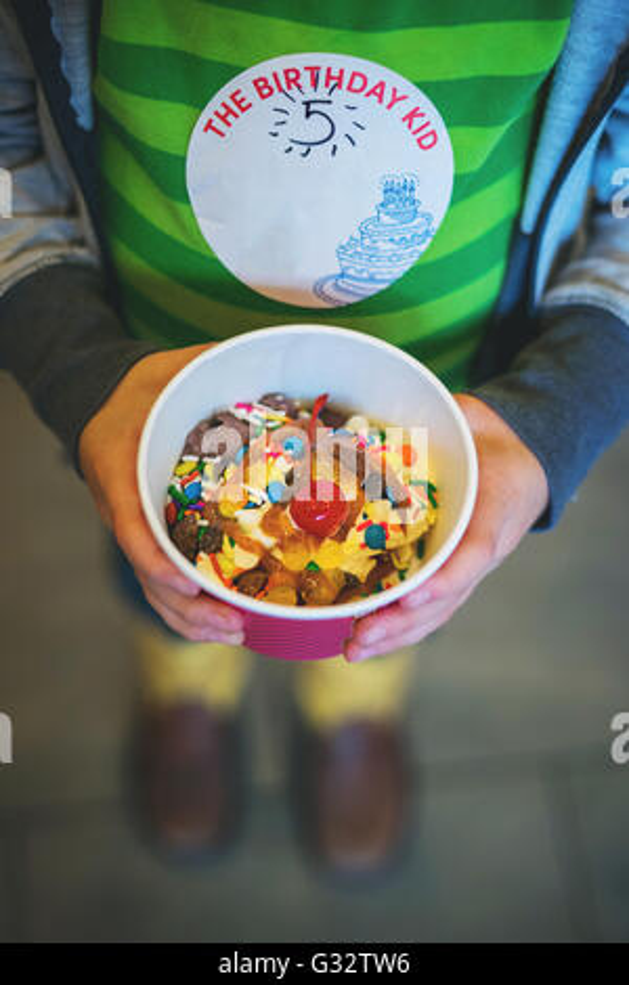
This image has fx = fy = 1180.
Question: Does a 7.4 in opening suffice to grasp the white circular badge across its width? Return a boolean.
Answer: True

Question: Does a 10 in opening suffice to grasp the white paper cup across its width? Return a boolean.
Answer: True

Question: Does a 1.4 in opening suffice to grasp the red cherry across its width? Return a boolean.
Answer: True

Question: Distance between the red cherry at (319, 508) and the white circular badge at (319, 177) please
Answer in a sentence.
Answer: The segment joining the red cherry at (319, 508) and the white circular badge at (319, 177) has a length of 5.0 in.

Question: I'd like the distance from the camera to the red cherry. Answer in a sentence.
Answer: The distance from the camera to the red cherry is 17.1 in.

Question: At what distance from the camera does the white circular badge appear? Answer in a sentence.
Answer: The white circular badge is at a depth of 17.7 in.

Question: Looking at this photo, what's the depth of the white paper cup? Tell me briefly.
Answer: The depth of the white paper cup is 18.7 in.

